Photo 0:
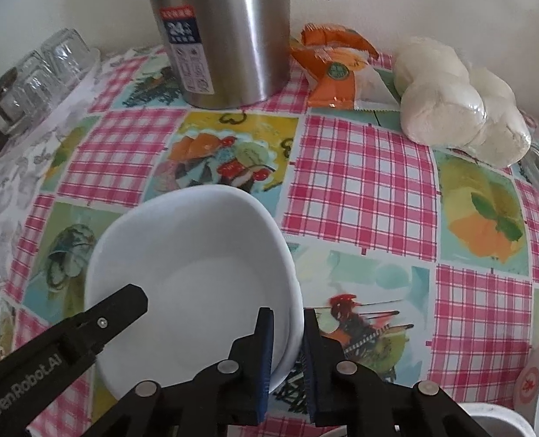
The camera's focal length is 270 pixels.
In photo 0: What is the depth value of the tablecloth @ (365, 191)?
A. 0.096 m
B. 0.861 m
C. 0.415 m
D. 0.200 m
D

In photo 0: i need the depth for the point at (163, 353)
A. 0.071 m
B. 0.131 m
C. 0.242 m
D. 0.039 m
B

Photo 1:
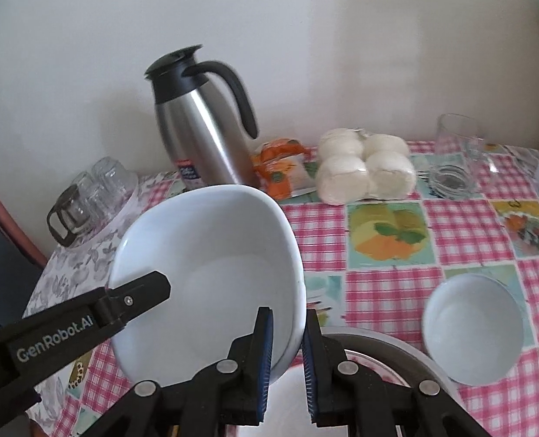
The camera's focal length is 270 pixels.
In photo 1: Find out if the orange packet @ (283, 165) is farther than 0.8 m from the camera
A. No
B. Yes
A

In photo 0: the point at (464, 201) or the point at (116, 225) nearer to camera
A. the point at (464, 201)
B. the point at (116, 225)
B

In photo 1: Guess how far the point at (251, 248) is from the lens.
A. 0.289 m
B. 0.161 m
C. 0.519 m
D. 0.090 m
B

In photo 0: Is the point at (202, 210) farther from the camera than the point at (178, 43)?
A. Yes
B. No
B

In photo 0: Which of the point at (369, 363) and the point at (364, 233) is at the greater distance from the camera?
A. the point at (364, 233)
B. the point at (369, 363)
A

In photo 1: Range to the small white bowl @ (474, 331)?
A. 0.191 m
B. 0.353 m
A

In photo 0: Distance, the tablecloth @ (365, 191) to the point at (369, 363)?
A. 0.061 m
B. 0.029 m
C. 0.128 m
C

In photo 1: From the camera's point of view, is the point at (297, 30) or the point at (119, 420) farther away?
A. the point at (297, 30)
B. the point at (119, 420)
A

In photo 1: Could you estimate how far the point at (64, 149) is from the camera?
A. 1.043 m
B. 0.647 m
B

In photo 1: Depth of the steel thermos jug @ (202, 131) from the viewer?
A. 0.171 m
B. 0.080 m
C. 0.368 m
C

